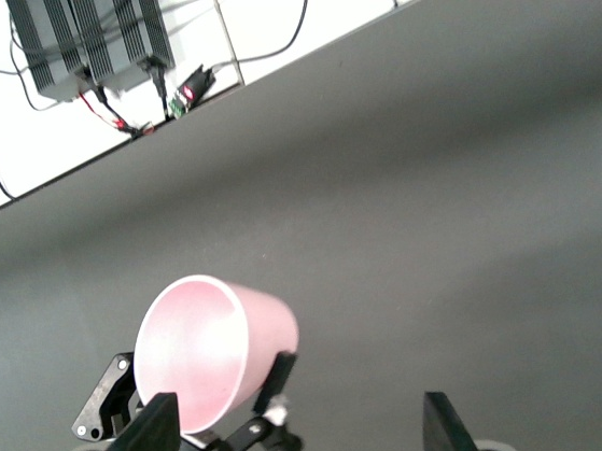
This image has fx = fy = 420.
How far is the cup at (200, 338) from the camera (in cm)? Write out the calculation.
True size: about 7.8 cm
Endpoints: (158, 296), (253, 392)
Apparent size = sqrt((253 - 158)^2 + (392 - 296)^2) = 135 px
Depth = focal length * true size / apparent size = 420 * 7.8 / 135 = 24.3 cm
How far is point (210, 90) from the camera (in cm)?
62.5
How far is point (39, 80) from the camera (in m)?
0.66
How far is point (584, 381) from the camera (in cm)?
50.3
